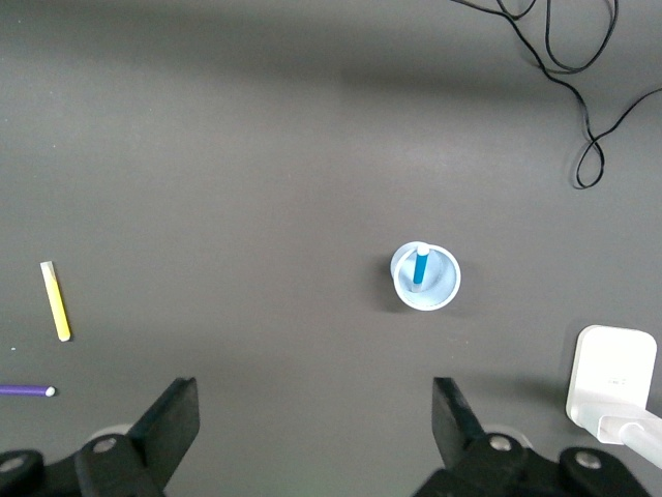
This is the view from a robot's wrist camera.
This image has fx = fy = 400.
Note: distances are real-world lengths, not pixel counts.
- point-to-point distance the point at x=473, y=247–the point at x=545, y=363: 23 cm
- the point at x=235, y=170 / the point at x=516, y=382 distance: 57 cm
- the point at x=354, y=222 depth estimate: 63 cm
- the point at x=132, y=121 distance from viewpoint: 62 cm
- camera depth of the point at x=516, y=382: 65 cm
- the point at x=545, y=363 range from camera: 65 cm
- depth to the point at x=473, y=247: 63 cm
